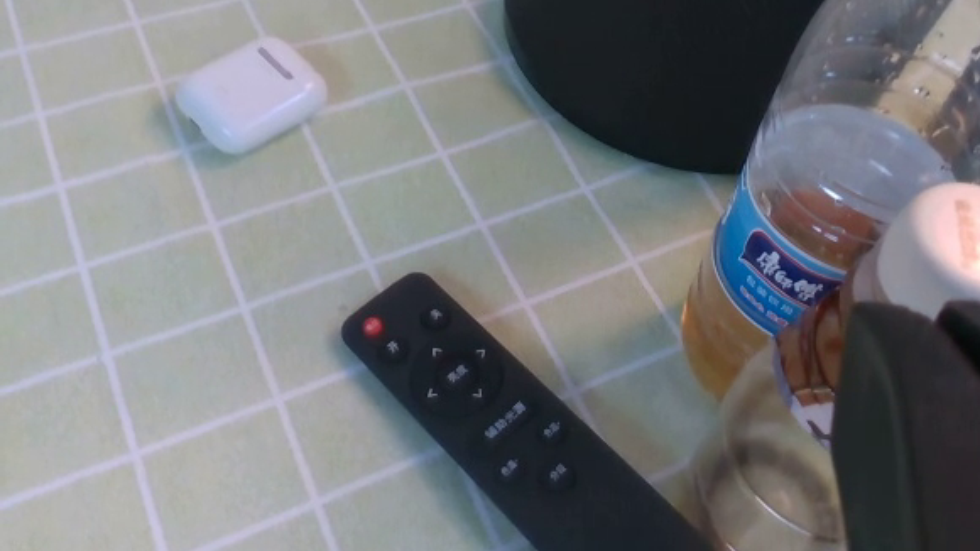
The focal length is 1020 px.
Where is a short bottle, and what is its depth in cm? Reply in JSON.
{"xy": [925, 80], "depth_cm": 24.0}
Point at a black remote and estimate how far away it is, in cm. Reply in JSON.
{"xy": [561, 485], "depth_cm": 32.6}
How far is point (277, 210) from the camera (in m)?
0.403
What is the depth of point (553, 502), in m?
0.325
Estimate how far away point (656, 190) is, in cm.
42.7
